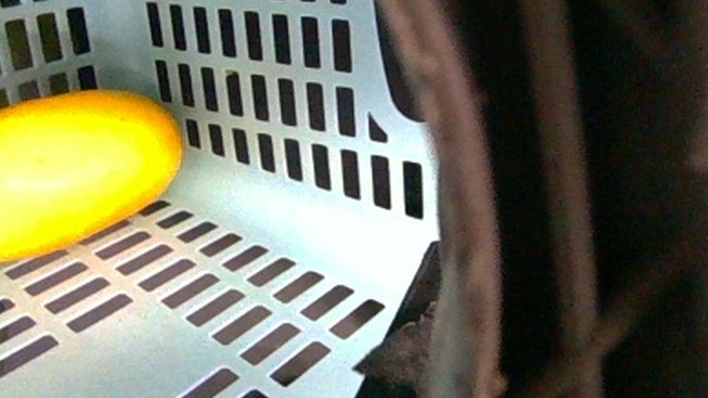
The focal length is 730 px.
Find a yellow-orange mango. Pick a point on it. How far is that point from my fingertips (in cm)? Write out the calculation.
Where the fingertips would meet: pixel (474, 266), depth ≈ 10.2 cm
Yellow-orange mango: pixel (39, 174), depth ≈ 27.3 cm
Ahead = object depth - fingertip depth = 27.3 - 10.2 = 17.1 cm
Right of the fingertips ≈ -14.9 cm
Down from the fingertips ≈ 0.2 cm
Total distance = √(ahead² + right² + down²) = √(17.1² + (-14.9)² + 0.2²) = 22.7 cm
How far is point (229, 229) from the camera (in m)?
0.303
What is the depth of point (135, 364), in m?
0.242
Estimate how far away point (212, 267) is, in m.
0.284
